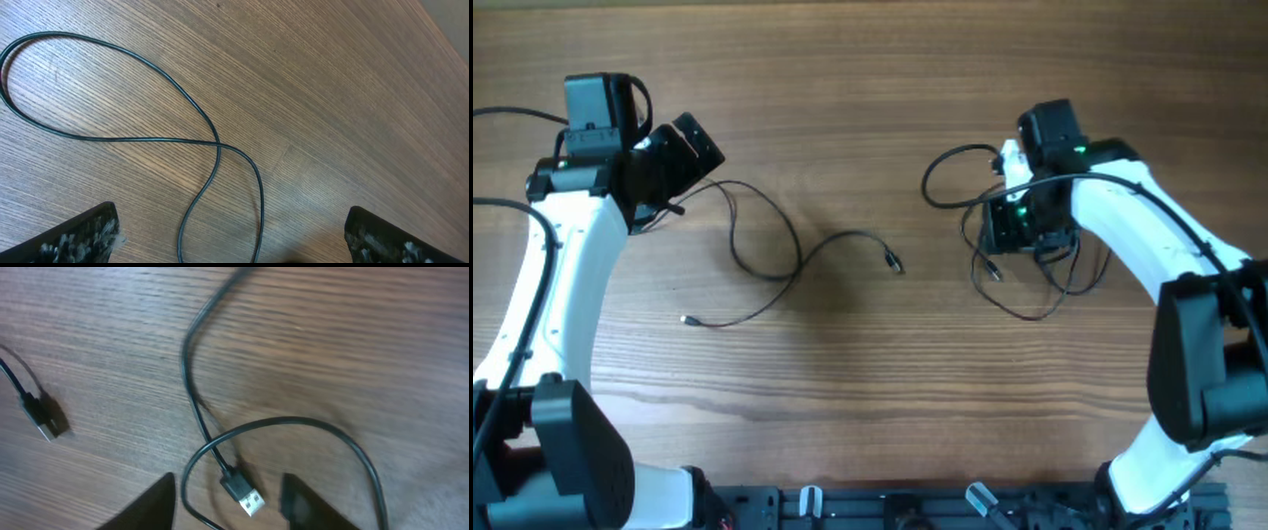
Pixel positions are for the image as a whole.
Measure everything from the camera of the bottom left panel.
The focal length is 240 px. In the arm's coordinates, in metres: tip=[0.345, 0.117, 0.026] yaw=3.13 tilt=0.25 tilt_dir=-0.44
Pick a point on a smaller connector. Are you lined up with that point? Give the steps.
Smaller connector: at (44, 416)
Going straight down, the gripper lands at: (247, 440)
Gap right in the image ≈ -0.135 m
Gap up in the image ≈ 0.001 m
Image right, in the arm's axes = (cos(yaw), sin(yaw)) = (cos(3.13), sin(3.13)) = (-1.000, 0.012)
Image up, in the arm's axes = (-sin(yaw), cos(yaw)) = (-0.012, -1.000)
Move = gap right × image right + gap up × image up = -0.135 × (-1.000, 0.012) + 0.001 × (-0.012, -1.000) = (0.135, -0.003) m
Target = tip + move = (0.345, 0.117) + (0.135, -0.003) = (0.480, 0.114) m
Distance to move = √(0.135² + (-0.003)²) = 0.135 m
Lined up (within 0.02 m)? 0.135 ≥ 0.02, so no
